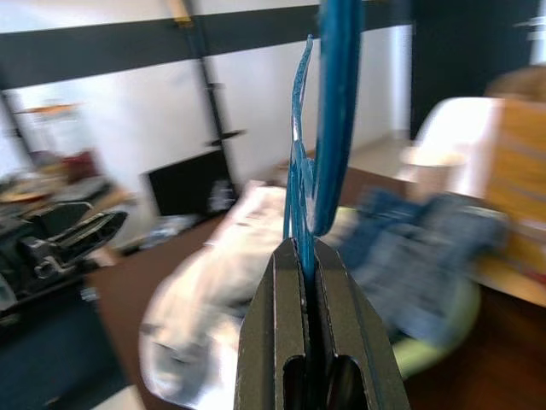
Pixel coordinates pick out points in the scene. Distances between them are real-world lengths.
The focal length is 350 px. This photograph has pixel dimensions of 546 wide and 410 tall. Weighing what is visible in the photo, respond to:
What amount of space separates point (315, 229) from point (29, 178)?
1.259 metres

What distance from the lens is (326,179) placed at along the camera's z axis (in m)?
0.063

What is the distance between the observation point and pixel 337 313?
7.2 cm

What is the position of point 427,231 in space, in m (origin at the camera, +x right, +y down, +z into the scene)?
(0.161, 0.034, 0.352)

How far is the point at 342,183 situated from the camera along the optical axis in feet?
0.208

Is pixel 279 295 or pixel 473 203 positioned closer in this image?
pixel 279 295

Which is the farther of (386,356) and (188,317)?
(188,317)

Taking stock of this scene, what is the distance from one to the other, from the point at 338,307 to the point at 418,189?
55.0 centimetres

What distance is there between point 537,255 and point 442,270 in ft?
0.327

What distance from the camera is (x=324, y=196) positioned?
0.214 ft

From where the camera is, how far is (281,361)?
0.212ft

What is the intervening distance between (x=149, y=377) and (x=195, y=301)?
85 millimetres

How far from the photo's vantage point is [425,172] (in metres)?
0.556

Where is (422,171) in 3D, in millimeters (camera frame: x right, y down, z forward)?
(245, -46, 556)

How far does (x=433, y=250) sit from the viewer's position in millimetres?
330

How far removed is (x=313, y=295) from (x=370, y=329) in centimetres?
1.8

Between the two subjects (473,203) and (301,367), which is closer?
(301,367)

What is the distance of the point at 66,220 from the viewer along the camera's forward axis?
13.28 inches

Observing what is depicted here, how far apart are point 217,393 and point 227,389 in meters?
0.012

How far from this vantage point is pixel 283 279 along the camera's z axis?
3.21 inches

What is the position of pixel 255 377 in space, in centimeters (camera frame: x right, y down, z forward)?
(-0.3, 3.3, 6.3)
